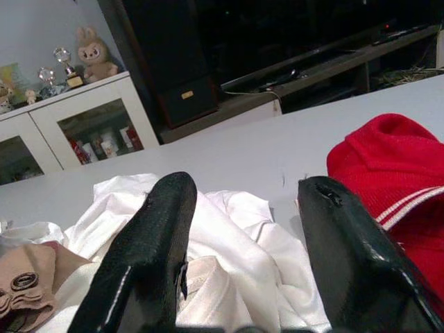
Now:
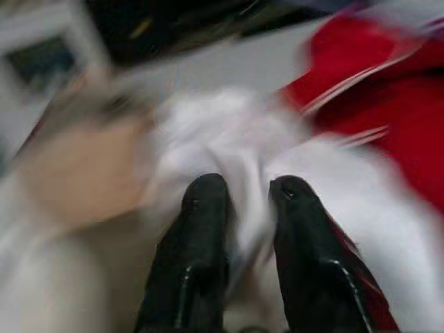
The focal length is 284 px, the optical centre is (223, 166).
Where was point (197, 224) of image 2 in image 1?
on the gripper
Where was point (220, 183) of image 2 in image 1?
on the gripper
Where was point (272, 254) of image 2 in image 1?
on the gripper
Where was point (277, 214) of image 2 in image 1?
on the gripper
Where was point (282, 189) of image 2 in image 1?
on the gripper
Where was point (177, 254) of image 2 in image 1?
on the gripper
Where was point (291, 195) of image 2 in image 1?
on the gripper
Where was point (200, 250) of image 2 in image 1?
on the gripper
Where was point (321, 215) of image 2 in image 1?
on the gripper
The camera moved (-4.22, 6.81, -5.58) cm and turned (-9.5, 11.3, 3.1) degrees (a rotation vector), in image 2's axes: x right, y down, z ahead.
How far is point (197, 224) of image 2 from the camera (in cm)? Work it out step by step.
Match in image 1: it moves with the camera, so can't triangulate
Depth by eye ≈ 6.7 cm
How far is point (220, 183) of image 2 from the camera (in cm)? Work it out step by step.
Match in image 1: it moves with the camera, so can't triangulate
Depth by eye ≈ 8.5 cm
